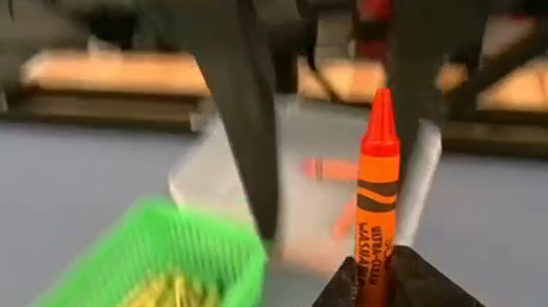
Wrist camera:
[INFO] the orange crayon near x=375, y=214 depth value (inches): 3.6
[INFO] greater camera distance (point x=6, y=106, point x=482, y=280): point x=6, y=106
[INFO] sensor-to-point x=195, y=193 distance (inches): 14.7
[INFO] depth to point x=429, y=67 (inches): 4.9
